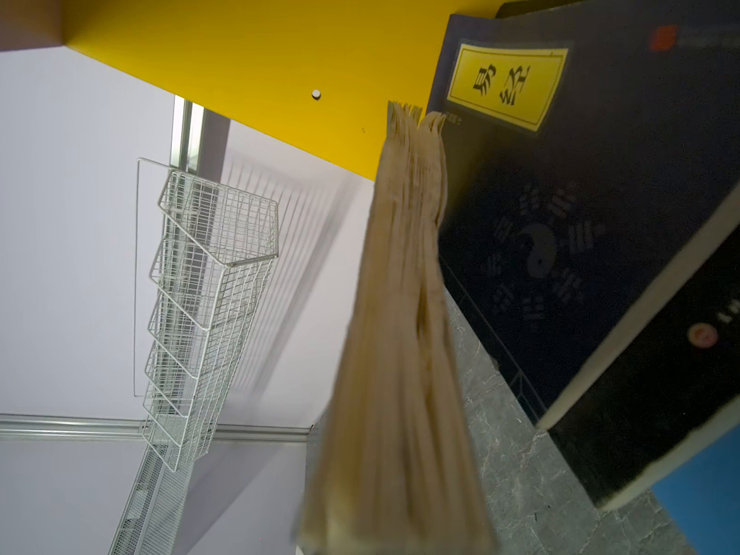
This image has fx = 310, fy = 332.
Which is the closer of the two, the spot at pixel (235, 111) or the yellow label located at (509, 86)? Answer in a sentence. It's the yellow label located at (509, 86).
Compute the depth difference, the spot at pixel (26, 228) minus the spot at pixel (680, 456). Tell me briefly. Around 15.0 inches, I think.
In this picture, how far from the camera is the spot at pixel (604, 342)? Tell me briefly. 3.7 inches.
